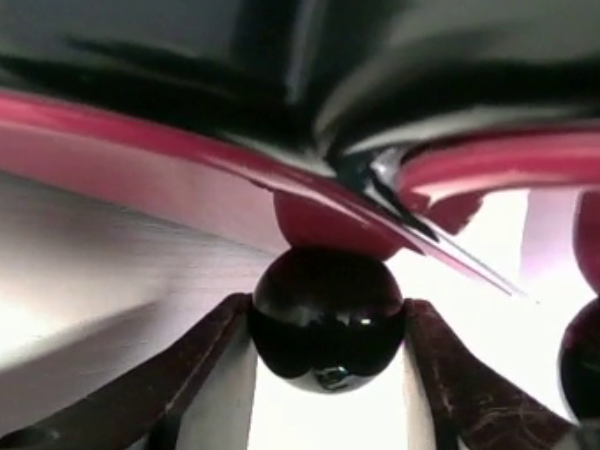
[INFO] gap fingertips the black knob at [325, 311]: 2.3 cm
